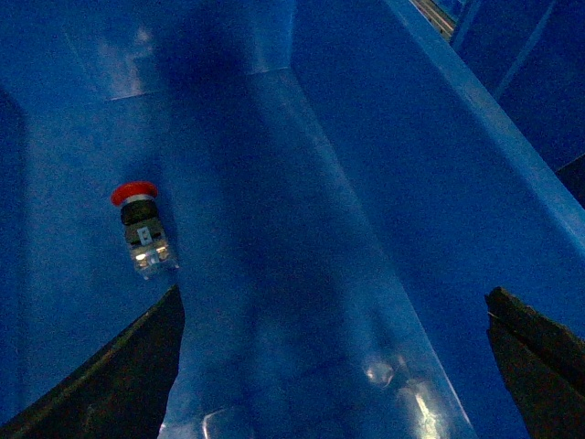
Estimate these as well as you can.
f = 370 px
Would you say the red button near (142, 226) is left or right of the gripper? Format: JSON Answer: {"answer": "left"}
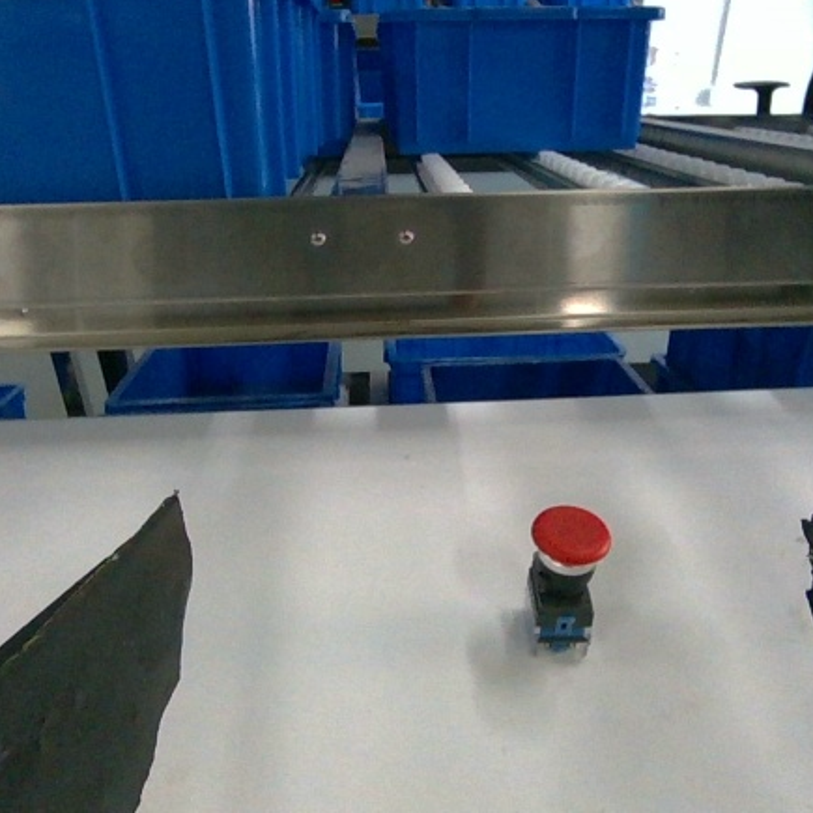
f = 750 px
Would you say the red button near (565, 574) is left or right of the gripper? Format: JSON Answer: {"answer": "right"}
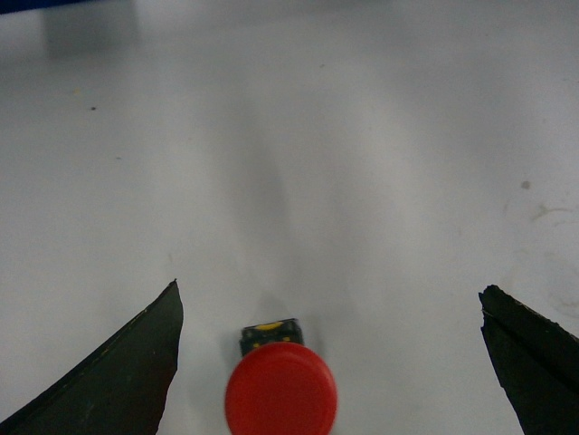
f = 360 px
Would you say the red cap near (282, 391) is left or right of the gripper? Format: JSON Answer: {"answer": "left"}
